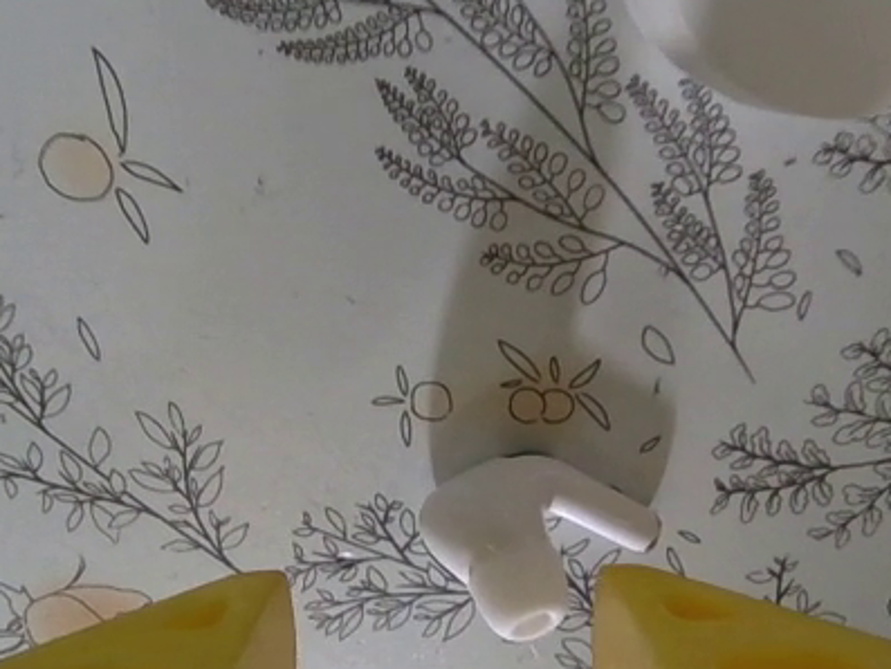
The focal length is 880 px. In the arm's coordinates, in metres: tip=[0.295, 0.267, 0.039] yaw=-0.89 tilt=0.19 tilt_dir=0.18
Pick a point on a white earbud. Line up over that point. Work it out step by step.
White earbud: at (481, 521)
Spot straight below the gripper: (427, 500)
Gap right in the picture ~ 0.006 m
Gap up in the picture ~ 0.000 m
Picture right, in the arm's axes = (cos(yaw), sin(yaw)) = (cos(-0.89), sin(-0.89)) = (0.629, -0.777)
Picture up, in the arm's axes = (-sin(yaw), cos(yaw)) = (0.777, 0.629)
Move = gap right * picture right + gap up * picture up = 0.006 * (0.629, -0.777) + 0.000 * (0.777, 0.629) = (0.004, -0.005) m
New position = tip + move = (0.295, 0.267) + (0.004, -0.005) = (0.299, 0.262) m
Distance to move = sqrt(0.004**2 + (-0.005)**2) = 0.006 m
Lined up before moving (within 0.02 m)? 0.006 < 0.02, so yes
